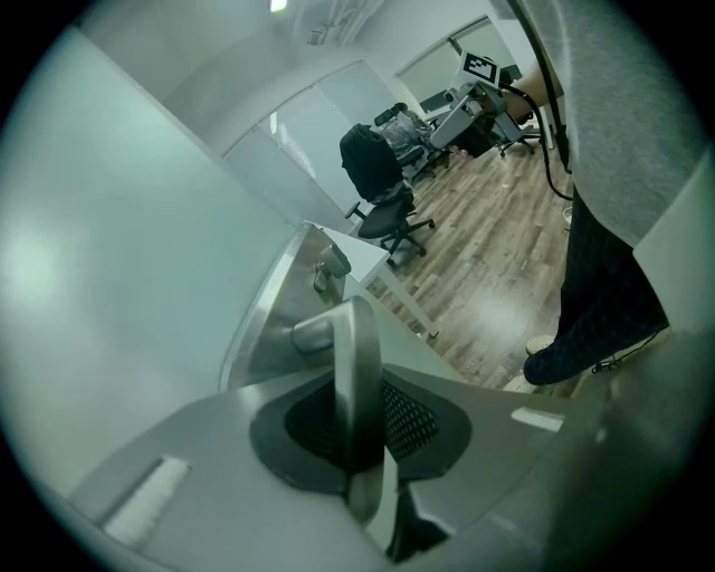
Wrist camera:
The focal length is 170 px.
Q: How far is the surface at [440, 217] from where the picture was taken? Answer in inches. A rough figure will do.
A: 61 inches
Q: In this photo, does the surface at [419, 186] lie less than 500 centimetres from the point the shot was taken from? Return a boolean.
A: True
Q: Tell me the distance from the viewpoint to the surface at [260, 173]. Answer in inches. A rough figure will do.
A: 75 inches
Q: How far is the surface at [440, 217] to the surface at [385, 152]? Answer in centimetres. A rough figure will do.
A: 84 centimetres
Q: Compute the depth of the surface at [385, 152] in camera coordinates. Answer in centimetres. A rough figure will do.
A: 113 centimetres
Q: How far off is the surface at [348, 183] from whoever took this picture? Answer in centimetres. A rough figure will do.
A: 246 centimetres
